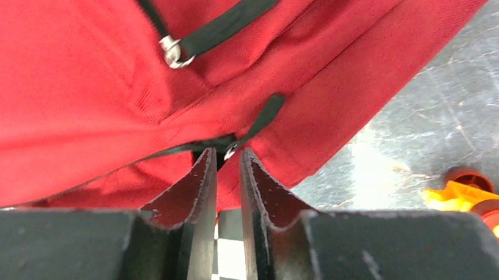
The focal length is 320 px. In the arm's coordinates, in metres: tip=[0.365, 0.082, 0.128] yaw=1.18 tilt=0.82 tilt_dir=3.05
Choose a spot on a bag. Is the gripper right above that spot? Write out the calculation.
Bag: pixel (54, 51)
Spot straight below the gripper: (245, 141)
Gap right in the image ≈ -0.112 m
Gap up in the image ≈ 0.052 m
Image right, in the arm's axes = (cos(yaw), sin(yaw)) = (cos(1.18), sin(1.18)) = (0.381, 0.925)
Image up, in the arm's axes = (-sin(yaw), cos(yaw)) = (-0.925, 0.381)
Move = gap right × image right + gap up × image up = -0.112 × (0.381, 0.925) + 0.052 × (-0.925, 0.381) = (-0.091, -0.084) m
Goal = tip + move = (0.365, 0.082) + (-0.091, -0.084) = (0.274, -0.002) m
Length of the move = √((-0.091)² + (-0.084)²) = 0.124 m
Lined up (within 0.02 m)? 0.124 ≥ 0.02, so no
